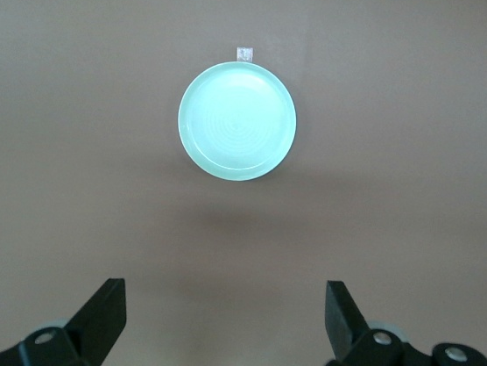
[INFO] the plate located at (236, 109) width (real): 186 mm.
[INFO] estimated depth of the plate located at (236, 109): 541 mm.
